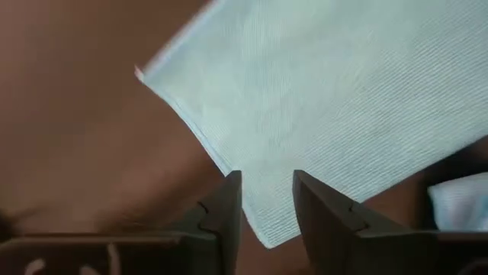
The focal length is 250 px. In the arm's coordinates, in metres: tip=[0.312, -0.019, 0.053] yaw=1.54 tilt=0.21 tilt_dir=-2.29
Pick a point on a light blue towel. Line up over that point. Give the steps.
Light blue towel: at (331, 88)
Going straight down, the gripper lands at: (276, 146)
Offset right in the image ≈ 0.035 m
Offset up in the image ≈ 0.040 m
Image right, in the arm's axes = (cos(yaw), sin(yaw)) = (cos(1.54), sin(1.54)) = (0.031, 1.000)
Image up, in the arm's axes = (-sin(yaw), cos(yaw)) = (-1.000, 0.031)
Move = offset right × image right + offset up × image up = 0.035 × (0.031, 1.000) + 0.040 × (-1.000, 0.031) = (-0.039, 0.036) m
Target = tip + move = (0.312, -0.019) + (-0.039, 0.036) = (0.273, 0.017) m
Length of the move = √((-0.039)² + 0.036²) = 0.053 m
Lined up to begin with (within 0.02 m)? 0.053 ≥ 0.02, so no
